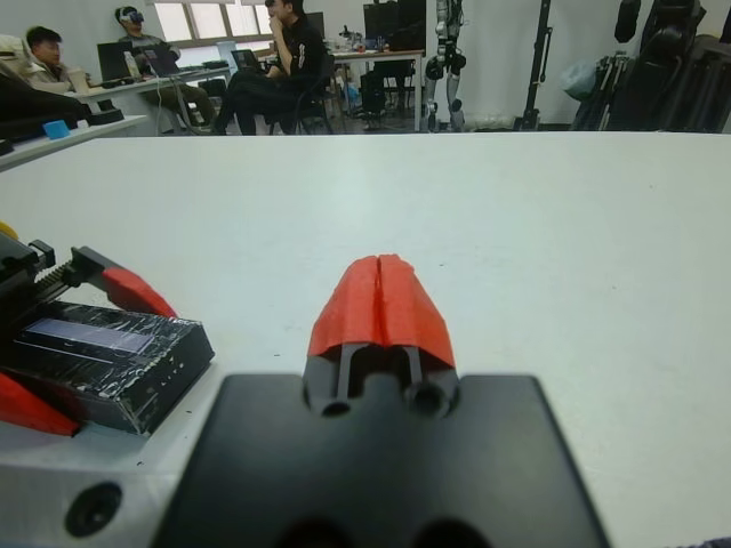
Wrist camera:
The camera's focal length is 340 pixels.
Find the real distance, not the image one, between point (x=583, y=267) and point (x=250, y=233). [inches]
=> Around 11.1 inches.
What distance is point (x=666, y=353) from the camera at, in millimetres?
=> That's 174 millimetres.
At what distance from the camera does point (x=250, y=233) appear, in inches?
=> That's 12.7 inches.
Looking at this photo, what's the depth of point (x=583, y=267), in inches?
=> 9.5 inches.
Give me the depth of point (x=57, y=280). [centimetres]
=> I'd estimate 19.0 centimetres.
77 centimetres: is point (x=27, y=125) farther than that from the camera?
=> Yes
